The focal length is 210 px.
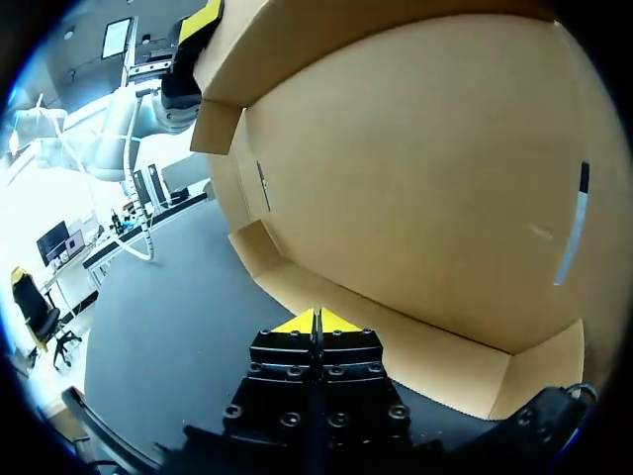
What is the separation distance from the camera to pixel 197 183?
2240mm

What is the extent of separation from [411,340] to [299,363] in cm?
5.4

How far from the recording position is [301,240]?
15.3 centimetres

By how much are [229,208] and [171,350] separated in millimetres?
149

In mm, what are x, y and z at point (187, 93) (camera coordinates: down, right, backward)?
(-152, -138, -147)

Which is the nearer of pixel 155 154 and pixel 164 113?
pixel 164 113

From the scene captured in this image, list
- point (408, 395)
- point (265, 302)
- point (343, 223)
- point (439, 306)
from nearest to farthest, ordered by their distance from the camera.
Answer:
point (408, 395)
point (439, 306)
point (343, 223)
point (265, 302)

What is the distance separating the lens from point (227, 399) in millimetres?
73

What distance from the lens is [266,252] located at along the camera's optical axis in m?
0.18

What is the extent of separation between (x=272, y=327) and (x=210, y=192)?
1613 millimetres

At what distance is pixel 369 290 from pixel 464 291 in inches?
2.24

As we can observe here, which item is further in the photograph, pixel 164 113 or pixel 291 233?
pixel 164 113

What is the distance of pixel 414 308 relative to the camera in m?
0.09

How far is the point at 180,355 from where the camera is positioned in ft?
0.32

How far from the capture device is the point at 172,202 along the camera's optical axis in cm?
108.8

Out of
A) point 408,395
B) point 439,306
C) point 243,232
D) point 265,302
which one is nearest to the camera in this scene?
point 408,395

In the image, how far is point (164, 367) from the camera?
0.09m

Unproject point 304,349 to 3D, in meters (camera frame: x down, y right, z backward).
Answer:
(0.043, -0.005, -0.072)

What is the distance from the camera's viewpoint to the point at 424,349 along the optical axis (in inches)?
3.02

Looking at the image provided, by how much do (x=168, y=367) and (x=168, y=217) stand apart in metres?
1.23

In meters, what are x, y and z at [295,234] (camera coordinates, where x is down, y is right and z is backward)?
(-0.003, -0.017, -0.156)

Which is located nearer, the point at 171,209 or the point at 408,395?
the point at 408,395

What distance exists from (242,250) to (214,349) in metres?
0.09
